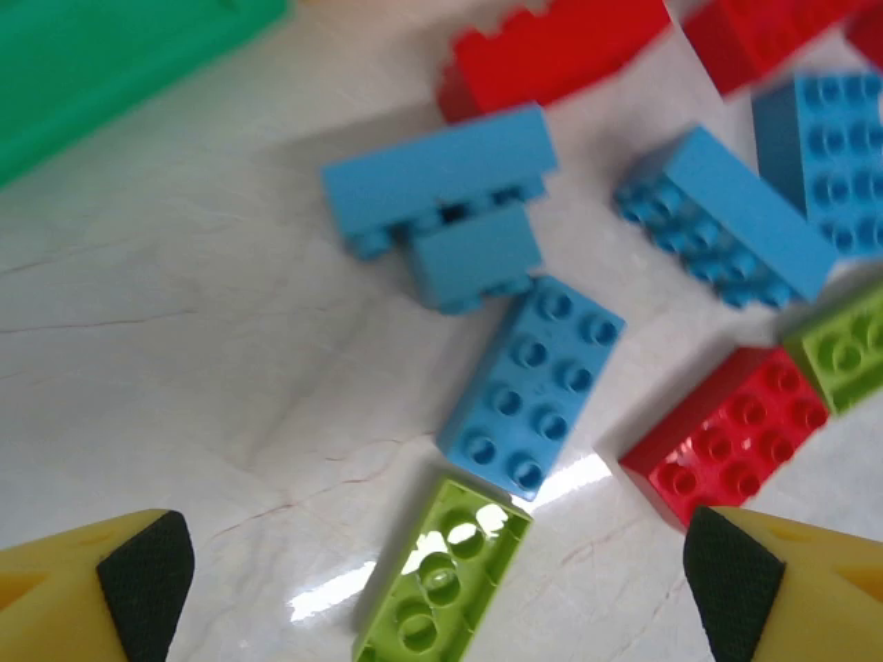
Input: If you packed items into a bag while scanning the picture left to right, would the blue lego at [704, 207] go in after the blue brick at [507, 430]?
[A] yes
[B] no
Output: A
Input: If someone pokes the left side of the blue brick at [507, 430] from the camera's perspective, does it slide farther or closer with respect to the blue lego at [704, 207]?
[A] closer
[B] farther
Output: A
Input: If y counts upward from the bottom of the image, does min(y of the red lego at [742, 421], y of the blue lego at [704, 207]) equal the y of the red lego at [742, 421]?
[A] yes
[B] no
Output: A
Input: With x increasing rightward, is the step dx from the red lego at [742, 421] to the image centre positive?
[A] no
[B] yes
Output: A
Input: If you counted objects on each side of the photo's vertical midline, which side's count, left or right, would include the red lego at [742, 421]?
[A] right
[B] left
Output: A
